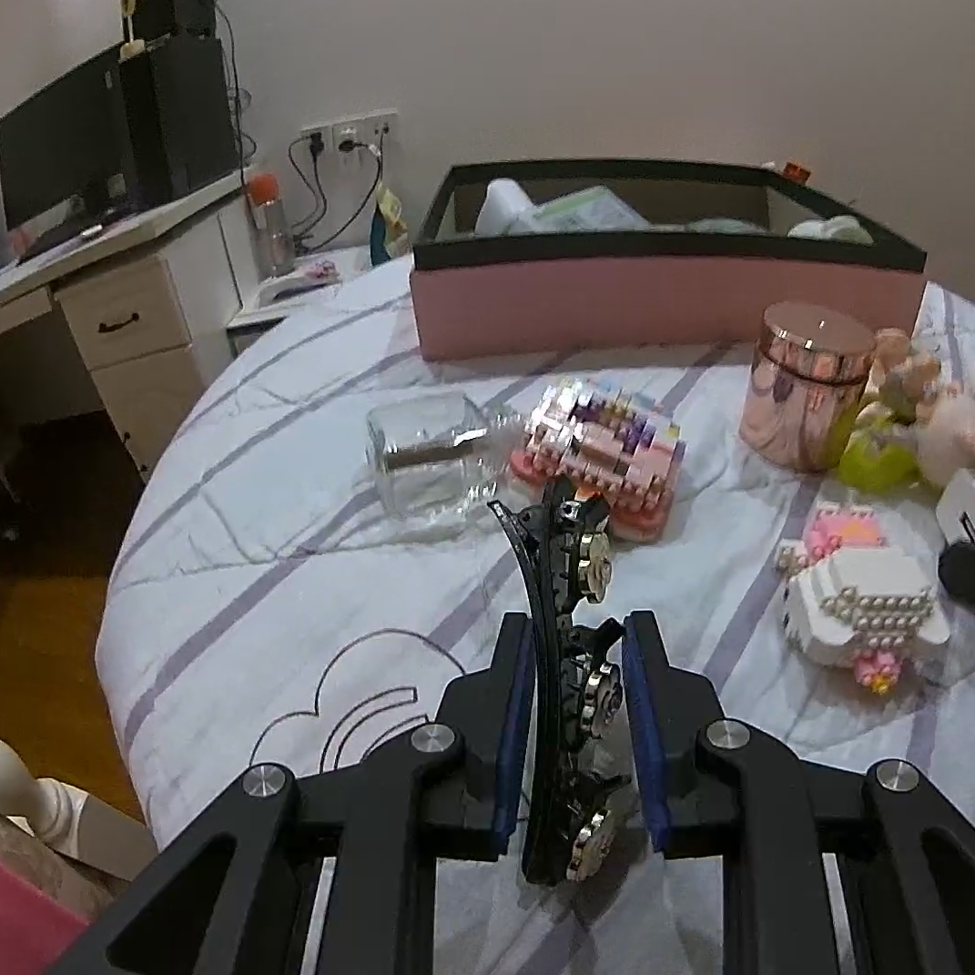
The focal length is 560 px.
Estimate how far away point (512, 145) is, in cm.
117.8
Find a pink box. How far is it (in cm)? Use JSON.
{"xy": [593, 289], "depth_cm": 25.2}
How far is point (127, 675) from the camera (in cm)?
12.5
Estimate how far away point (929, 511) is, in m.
0.18
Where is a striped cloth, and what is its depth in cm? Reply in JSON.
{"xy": [294, 626], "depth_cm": 14.4}
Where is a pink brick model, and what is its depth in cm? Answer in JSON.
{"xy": [593, 433], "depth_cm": 17.1}
